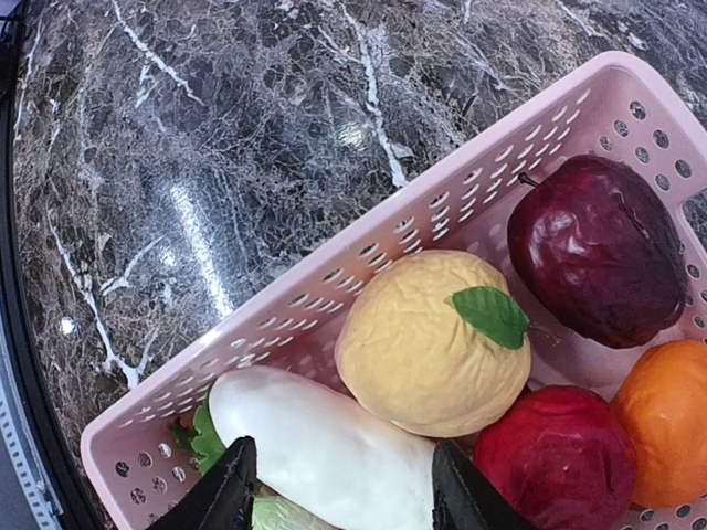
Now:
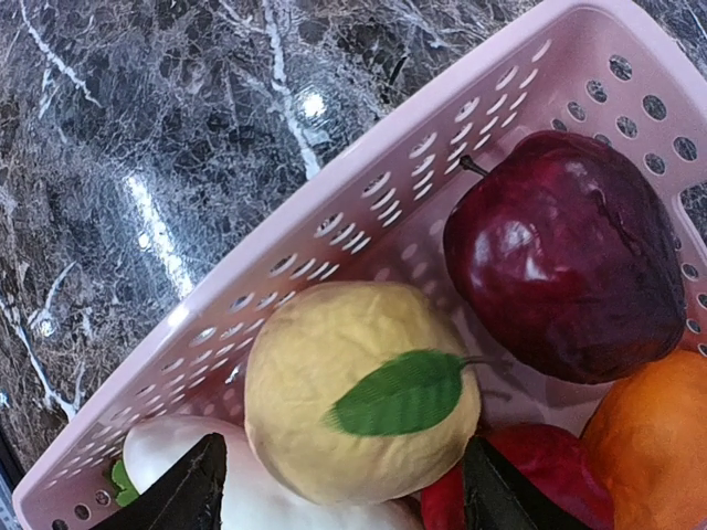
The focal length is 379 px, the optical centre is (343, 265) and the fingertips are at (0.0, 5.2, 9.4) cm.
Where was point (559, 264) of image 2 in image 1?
[592, 240]
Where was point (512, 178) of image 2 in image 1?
[559, 182]
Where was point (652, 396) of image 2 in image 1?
[665, 369]
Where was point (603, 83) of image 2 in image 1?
[625, 122]
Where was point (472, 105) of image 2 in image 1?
[534, 130]
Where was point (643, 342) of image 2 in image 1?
[654, 307]
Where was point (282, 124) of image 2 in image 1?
[374, 138]
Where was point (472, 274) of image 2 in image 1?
[531, 249]
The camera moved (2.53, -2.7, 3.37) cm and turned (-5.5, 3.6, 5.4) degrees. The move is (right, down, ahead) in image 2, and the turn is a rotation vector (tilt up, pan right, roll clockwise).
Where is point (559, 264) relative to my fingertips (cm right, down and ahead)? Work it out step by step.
In image 1: (592, 240)
Lens distortion: too large to triangulate
Depth ≈ 8.1 cm
Right of the camera ≈ 5.2 cm
Down from the camera ≈ 0.0 cm
From the fingertips = (right, down, depth) − fingertips = (5.2, 0.0, 8.1) − (0.0, 5.2, 9.4) = (5.2, -5.2, -1.3) cm
Between the fingers? no
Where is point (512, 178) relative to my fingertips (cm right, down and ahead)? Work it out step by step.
In image 1: (559, 182)
Lens distortion: too large to triangulate
Depth ≈ 8.9 cm
Right of the camera ≈ 4.3 cm
Down from the camera ≈ -2.2 cm
From the fingertips = (right, down, depth) − fingertips = (4.3, -2.2, 8.9) − (0.0, 5.2, 9.4) = (4.3, -7.4, -0.5) cm
Between the fingers? no
